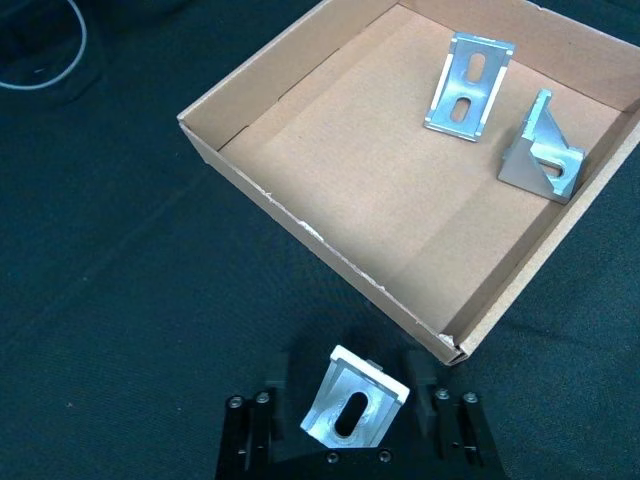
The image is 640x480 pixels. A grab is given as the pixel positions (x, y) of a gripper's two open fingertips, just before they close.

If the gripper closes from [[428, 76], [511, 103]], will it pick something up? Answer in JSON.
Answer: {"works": true}

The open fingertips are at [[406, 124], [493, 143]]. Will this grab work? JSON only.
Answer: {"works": false, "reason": "slips"}

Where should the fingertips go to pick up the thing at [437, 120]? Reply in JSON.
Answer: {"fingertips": [[426, 79], [510, 103]]}

